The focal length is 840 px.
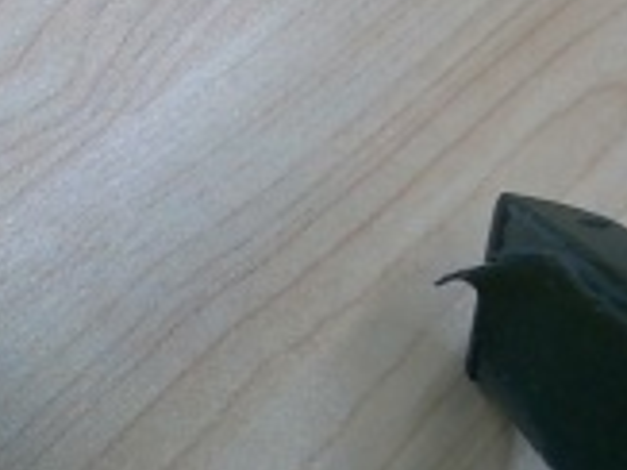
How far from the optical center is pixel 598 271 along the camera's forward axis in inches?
3.34

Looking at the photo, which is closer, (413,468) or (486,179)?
(413,468)

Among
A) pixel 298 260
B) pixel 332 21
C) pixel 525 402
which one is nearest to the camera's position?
pixel 525 402

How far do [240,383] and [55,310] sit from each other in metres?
0.026

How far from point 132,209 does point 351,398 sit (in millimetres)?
38

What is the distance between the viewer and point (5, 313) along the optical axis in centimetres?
10.3

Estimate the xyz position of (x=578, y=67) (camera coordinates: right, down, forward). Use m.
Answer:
(0.039, -0.025, 0.140)

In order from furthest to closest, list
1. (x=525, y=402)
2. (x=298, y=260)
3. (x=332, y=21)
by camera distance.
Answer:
(x=332, y=21) → (x=298, y=260) → (x=525, y=402)

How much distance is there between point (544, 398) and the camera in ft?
0.297

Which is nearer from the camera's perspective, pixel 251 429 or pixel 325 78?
pixel 251 429

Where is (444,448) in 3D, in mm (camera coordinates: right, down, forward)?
(15, 26, 107)

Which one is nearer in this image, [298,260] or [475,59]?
[298,260]

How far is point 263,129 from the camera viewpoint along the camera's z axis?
124 millimetres

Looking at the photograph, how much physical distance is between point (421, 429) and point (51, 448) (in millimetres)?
45

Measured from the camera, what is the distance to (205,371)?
105mm

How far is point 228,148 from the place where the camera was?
12.1 cm

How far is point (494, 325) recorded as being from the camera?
0.326ft

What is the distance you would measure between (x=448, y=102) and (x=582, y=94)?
0.020 meters

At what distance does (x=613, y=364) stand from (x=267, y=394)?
0.136ft

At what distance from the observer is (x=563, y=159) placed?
131 mm

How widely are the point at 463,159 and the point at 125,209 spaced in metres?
0.049

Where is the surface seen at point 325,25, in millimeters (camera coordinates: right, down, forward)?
(1, -33, 135)

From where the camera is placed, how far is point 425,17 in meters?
0.139
